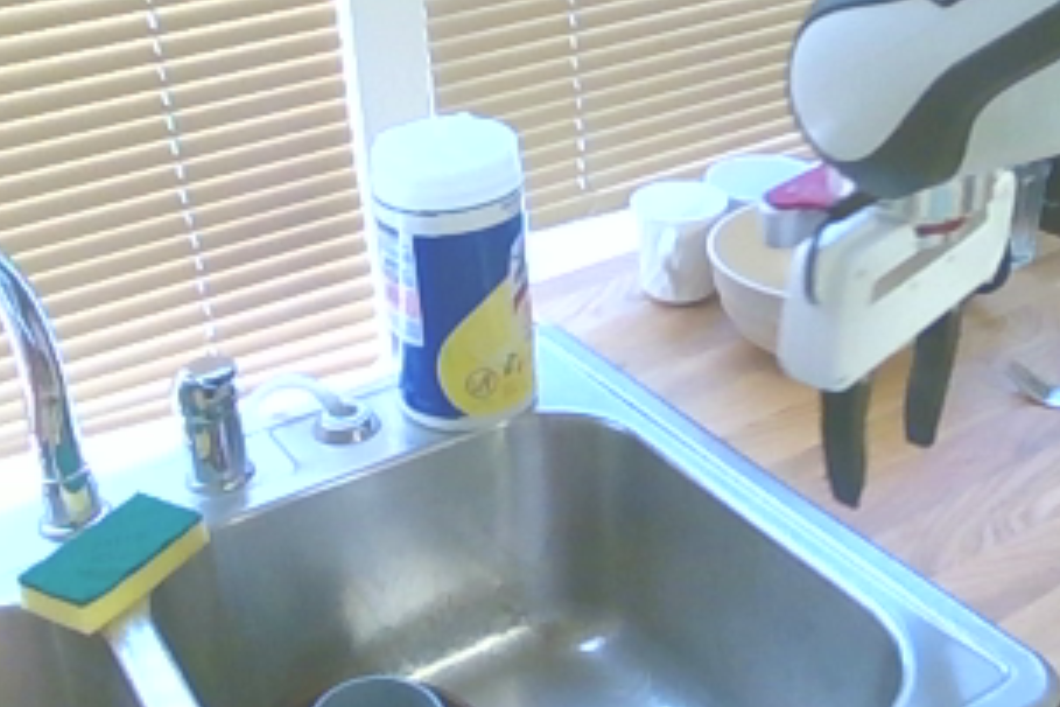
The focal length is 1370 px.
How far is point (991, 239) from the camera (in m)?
0.81
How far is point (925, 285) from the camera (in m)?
0.75
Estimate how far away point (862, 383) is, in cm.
73.7
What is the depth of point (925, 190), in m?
0.71
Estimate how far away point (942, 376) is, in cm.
82.5
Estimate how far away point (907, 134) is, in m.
0.57
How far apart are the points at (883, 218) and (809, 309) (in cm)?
6.4
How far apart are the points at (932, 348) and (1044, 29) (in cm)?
35.6
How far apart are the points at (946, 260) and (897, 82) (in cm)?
23.7
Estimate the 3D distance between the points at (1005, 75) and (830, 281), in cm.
18.6
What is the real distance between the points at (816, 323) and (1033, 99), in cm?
17.0
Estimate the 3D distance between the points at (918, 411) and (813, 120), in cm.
31.0
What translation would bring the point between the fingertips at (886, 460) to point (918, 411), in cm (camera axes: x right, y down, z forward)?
2.6, -2.6, 2.4
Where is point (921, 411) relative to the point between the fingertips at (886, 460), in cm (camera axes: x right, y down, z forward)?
2.7, -2.6, 2.2
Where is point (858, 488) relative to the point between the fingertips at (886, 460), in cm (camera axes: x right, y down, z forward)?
-2.6, 0.9, -4.0
